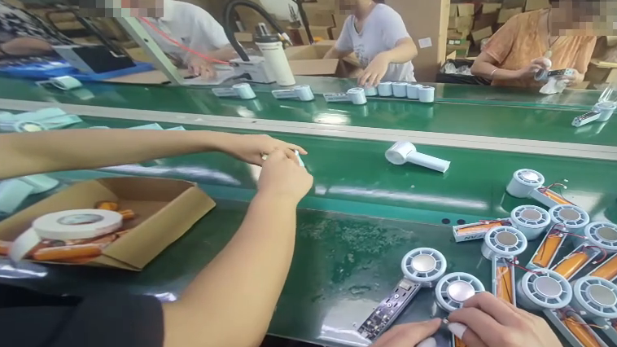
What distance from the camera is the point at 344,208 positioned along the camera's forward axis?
20.23 inches

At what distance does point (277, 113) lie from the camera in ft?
4.922

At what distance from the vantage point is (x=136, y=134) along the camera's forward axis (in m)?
0.662

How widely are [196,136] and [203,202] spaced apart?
0.172 metres

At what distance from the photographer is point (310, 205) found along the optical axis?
0.551 meters

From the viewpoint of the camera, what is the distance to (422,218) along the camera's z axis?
0.428m

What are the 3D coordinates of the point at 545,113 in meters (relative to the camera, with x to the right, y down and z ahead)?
(0.973, -0.376, 0.865)

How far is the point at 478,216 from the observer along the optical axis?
392mm

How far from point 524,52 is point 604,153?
69.4cm

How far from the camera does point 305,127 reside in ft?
2.730

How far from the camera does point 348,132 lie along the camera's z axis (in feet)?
2.684

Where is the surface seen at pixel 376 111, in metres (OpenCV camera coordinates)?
(0.270, -0.343, 1.088)

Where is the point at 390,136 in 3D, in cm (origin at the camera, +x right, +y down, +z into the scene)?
(21.5, -14.2, 71.0)

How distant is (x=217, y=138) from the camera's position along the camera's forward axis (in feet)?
2.124
